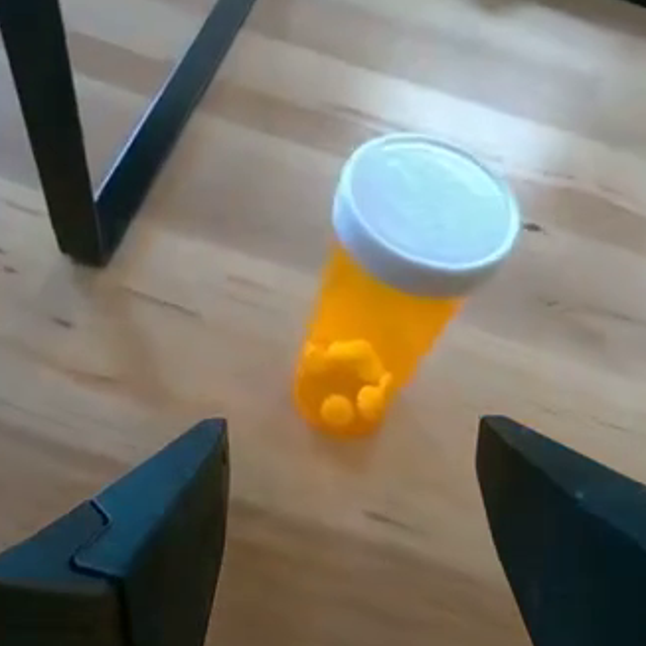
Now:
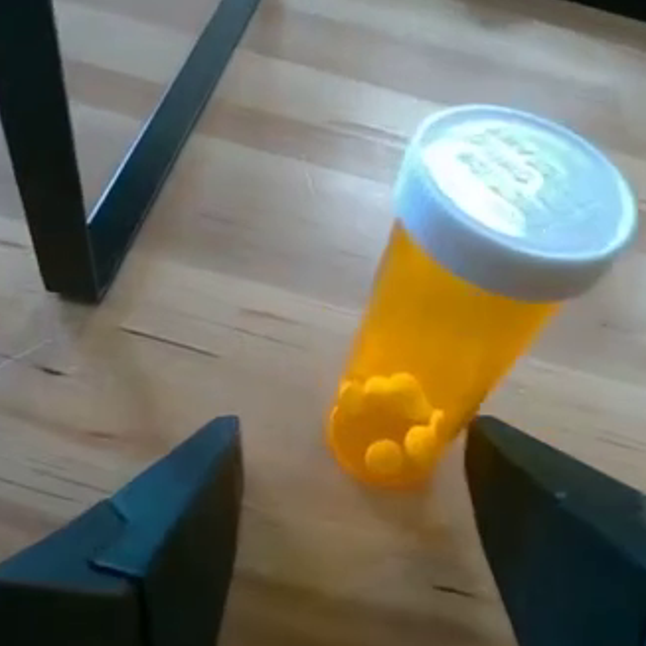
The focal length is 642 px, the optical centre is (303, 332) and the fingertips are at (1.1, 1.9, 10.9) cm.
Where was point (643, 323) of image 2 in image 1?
[582, 302]
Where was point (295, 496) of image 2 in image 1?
[263, 438]
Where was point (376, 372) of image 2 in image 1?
[337, 338]
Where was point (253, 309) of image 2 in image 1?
[238, 276]
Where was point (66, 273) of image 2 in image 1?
[76, 241]
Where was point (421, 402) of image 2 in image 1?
[375, 365]
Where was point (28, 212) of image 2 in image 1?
[44, 184]
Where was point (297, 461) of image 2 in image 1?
[265, 408]
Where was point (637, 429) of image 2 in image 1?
[562, 395]
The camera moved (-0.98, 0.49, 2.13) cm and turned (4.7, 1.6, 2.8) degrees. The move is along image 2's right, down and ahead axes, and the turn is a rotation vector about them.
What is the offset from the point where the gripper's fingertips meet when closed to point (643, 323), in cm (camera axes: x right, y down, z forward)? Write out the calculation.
Match in image 1: (582, 302)
Lens distortion: small
With the camera's turn undone = (582, 302) rotated by (-4.7, -1.6, -2.8) degrees = (560, 342)
Parallax in x = 560 − 643 = -83 px
Pixels from centre = 560 − 303 = 257 px
Depth = (focal length × move right − pixels from centre × move ahead) / parallax = (642 × (-0.98) − 257 × 2.13) / (-83) = (-629.16 − 547.41) / (-83) = -1176.57 / (-83) = 14.2 cm
Right of the camera = (x − centre x) × depth / focal length = (643 − 303) × 14.2 / 642 = 7.5 cm
Down from the camera = (y − centre y) × depth / focal length = (323 − 332) × 14.2 / 642 = -0.2 cm
From the fingertips = (right, down, depth) − fingertips = (7.5, -0.2, 14.2) − (1.1, 1.9, 10.9) = (6.4, -2.1, 3.3) cm
If I closed now, would that point be between the fingertips? no
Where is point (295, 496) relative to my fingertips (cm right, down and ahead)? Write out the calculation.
Match in image 1: (263, 438)
Lens distortion: small
With the camera's turn undone = (263, 438) rotated by (-4.7, -1.6, -2.8) degrees = (251, 496)
Parallax in x = 251 − 295 = -44 px
Pixels from centre = 251 − 303 = -52 px
Depth = (focal length × move right − pixels from centre × move ahead) / parallax = (642 × (-0.98) − (-52) × 2.13) / (-44) = (-629.16 − (-110.76)) / (-44) = -518.4 / (-44) = 11.8 cm
Right of the camera = (x − centre x) × depth / focal length = (295 − 303) × 11.8 / 642 = -0.1 cm
Down from the camera = (y − centre y) × depth / focal length = (496 − 332) × 11.8 / 642 = 3.0 cm
From the fingertips = (right, down, depth) − fingertips = (-0.1, 3.0, 11.8) − (1.1, 1.9, 10.9) = (-1.2, 1.1, 0.9) cm
If I closed now, would that point be between the fingertips? maybe
